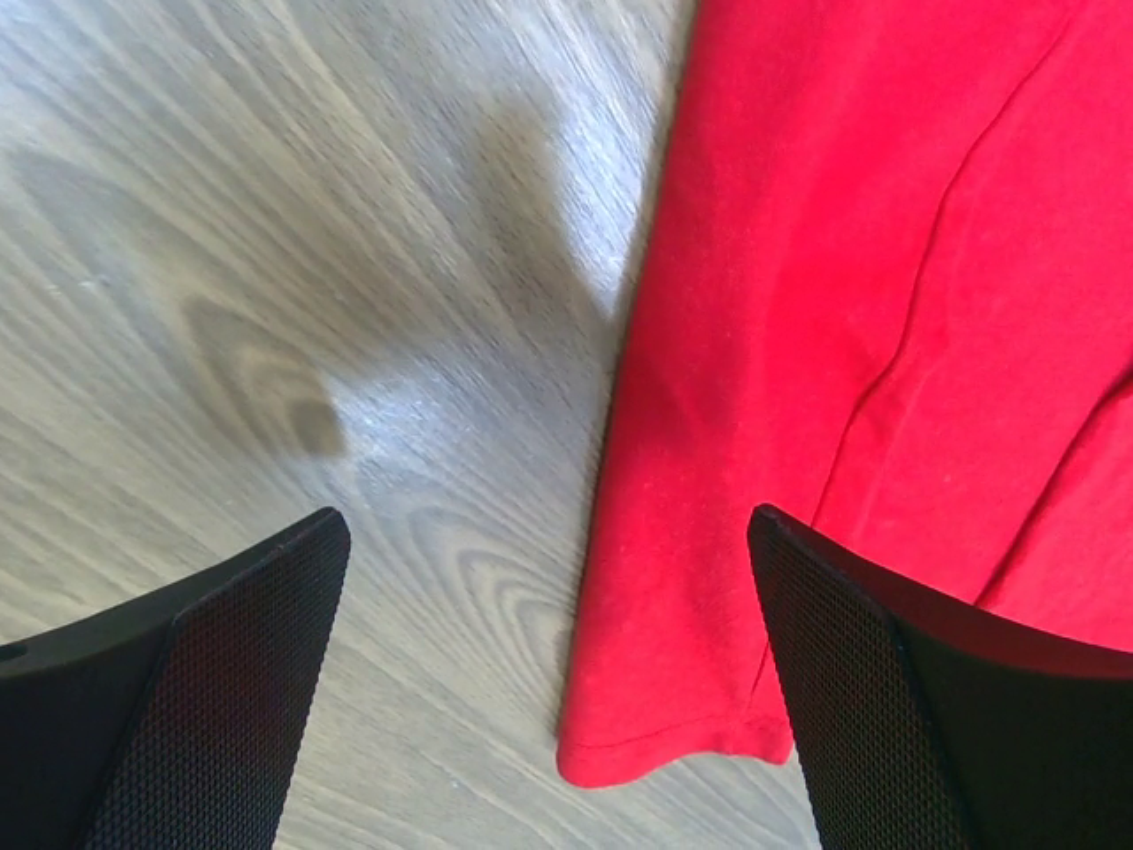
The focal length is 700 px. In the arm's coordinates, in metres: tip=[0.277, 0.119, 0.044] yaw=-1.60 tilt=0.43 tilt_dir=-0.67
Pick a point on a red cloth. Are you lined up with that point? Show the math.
Red cloth: pixel (878, 344)
Spot straight below the gripper: (513, 446)
Gap right in the image ≈ 0.100 m
Gap up in the image ≈ 0.018 m
Image right, in the arm's axes = (cos(yaw), sin(yaw)) = (cos(-1.60), sin(-1.60)) = (-0.029, -1.000)
Image up, in the arm's axes = (-sin(yaw), cos(yaw)) = (1.000, -0.029)
Move = gap right × image right + gap up × image up = 0.100 × (-0.029, -1.000) + 0.018 × (1.000, -0.029) = (0.015, -0.101) m
Goal = tip + move = (0.277, 0.119) + (0.015, -0.101) = (0.292, 0.018) m
Length of the move = √(0.015² + (-0.101)²) = 0.102 m
Lined up (within 0.02 m)? 0.102 ≥ 0.02, so no
